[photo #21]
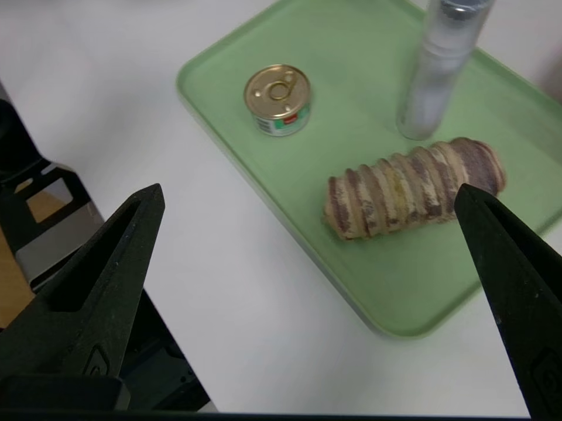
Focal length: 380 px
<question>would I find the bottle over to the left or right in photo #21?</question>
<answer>right</answer>
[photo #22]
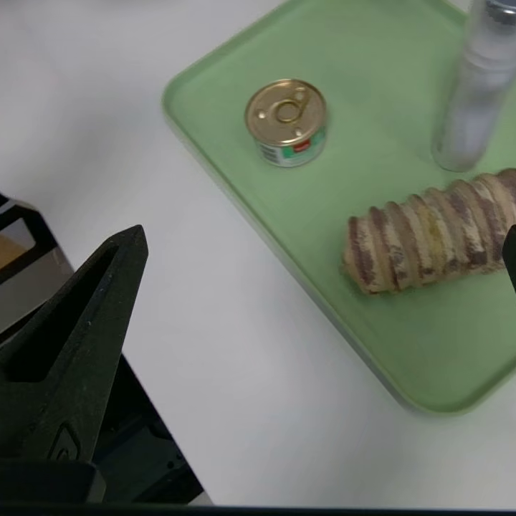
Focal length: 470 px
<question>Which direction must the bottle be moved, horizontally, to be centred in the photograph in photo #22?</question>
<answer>left</answer>
